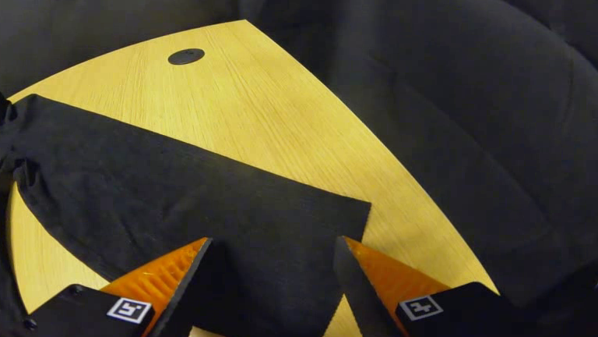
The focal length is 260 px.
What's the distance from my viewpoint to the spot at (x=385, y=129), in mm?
I'd say 651 millimeters.
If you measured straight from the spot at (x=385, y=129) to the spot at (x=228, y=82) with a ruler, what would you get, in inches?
Around 19.3 inches.
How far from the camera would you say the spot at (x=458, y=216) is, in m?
Roughly 0.571 meters from the viewpoint.
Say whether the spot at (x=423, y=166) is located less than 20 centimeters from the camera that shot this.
No
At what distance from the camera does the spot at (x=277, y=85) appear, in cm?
It's about 27.1 centimeters away.
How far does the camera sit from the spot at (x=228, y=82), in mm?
I'd say 269 millimeters.
